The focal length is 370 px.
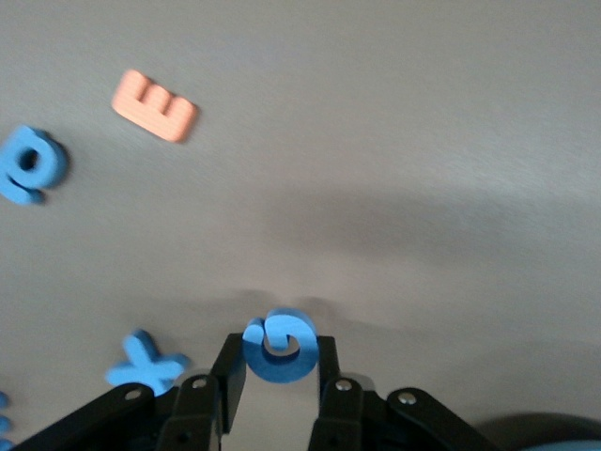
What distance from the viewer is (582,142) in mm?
171

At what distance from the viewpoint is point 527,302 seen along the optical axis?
0.600ft

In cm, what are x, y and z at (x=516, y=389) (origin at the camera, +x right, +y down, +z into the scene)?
(11.2, 8.4, 19.0)

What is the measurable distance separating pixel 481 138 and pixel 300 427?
0.17m

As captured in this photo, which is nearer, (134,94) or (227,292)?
(134,94)

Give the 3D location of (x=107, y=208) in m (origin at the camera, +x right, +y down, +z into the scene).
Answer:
(-0.095, -0.010, 0.176)

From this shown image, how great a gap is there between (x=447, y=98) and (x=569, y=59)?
5.8 cm

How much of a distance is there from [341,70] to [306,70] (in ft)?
0.05

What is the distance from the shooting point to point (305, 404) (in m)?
0.19

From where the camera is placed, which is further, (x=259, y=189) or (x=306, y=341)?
(x=259, y=189)

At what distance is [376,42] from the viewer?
16.4cm

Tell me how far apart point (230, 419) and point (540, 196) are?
170 millimetres

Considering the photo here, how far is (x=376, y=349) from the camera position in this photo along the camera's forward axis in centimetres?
18.7

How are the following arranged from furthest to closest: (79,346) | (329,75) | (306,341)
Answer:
(79,346) > (329,75) > (306,341)

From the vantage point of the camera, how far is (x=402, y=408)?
0.10m

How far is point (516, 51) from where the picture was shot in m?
0.17

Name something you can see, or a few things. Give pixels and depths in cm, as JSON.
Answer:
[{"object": "blue looped letter", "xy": [31, 165], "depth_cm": 17.2}]

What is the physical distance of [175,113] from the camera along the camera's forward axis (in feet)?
0.53
